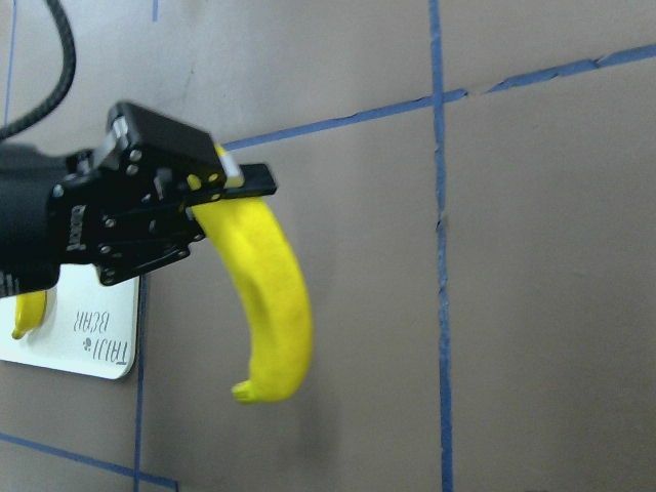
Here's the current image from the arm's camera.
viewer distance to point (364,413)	17.6 in.
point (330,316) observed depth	18.7 in.
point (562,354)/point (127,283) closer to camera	Point (562,354).
